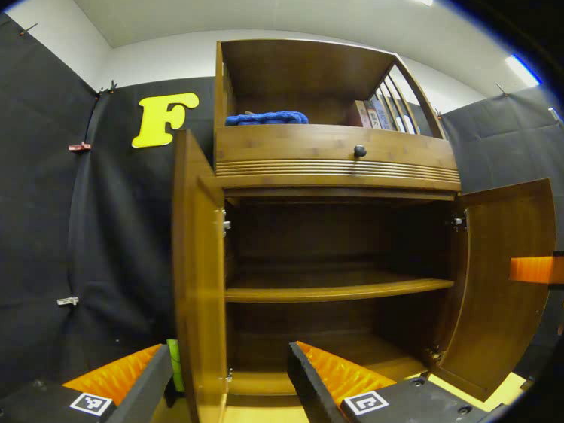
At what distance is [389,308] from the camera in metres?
0.76

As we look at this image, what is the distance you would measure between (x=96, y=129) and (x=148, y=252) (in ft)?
2.34

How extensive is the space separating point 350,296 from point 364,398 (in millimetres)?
401

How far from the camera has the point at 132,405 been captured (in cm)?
5.1

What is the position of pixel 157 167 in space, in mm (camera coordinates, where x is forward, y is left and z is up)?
(853, 485, 213)

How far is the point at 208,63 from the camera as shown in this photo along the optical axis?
1.05 metres

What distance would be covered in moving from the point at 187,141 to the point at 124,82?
132.2cm

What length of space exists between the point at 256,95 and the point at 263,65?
205 mm

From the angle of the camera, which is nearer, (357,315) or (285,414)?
(285,414)

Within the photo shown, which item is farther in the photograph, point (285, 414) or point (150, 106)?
point (150, 106)

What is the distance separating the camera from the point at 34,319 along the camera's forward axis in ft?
1.28

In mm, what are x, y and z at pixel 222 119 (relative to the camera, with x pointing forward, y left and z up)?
(509, 125, 246)

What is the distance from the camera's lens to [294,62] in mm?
685

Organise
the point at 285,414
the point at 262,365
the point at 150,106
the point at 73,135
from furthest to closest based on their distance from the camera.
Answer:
the point at 150,106 > the point at 73,135 > the point at 262,365 > the point at 285,414

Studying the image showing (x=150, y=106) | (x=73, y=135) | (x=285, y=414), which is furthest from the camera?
(x=150, y=106)

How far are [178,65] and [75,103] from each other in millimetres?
612

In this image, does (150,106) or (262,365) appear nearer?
(262,365)

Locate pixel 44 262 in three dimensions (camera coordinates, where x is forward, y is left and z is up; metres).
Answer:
(0.510, 0.812, -0.181)

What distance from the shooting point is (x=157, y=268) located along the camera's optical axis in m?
0.81

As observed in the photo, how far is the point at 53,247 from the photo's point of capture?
22.51 inches

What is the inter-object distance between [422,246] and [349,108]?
2.042 feet

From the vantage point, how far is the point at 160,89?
3.067ft

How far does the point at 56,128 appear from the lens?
1.871ft
